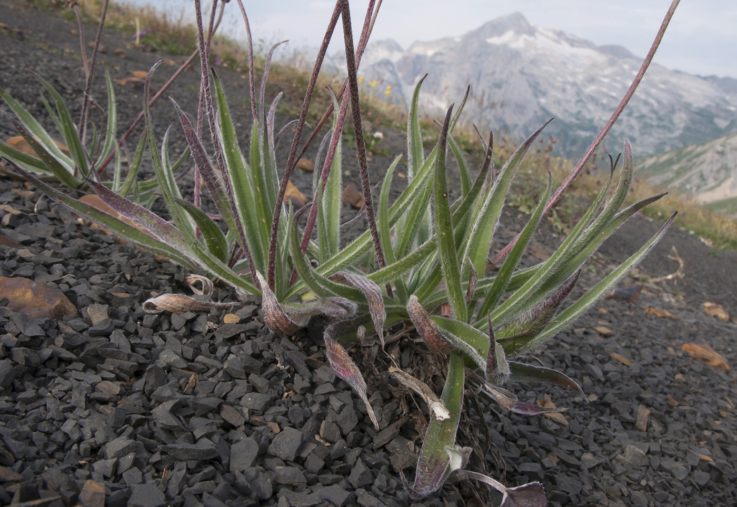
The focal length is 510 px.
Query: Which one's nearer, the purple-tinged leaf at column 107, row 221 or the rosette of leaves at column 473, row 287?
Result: the rosette of leaves
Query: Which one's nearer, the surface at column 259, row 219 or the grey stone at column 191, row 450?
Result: the grey stone at column 191, row 450
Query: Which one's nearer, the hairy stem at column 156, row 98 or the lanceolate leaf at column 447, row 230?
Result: the lanceolate leaf
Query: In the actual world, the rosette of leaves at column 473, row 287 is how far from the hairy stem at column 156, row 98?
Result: 8.6 inches
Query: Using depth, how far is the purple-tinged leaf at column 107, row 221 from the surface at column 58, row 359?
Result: 2.9 inches
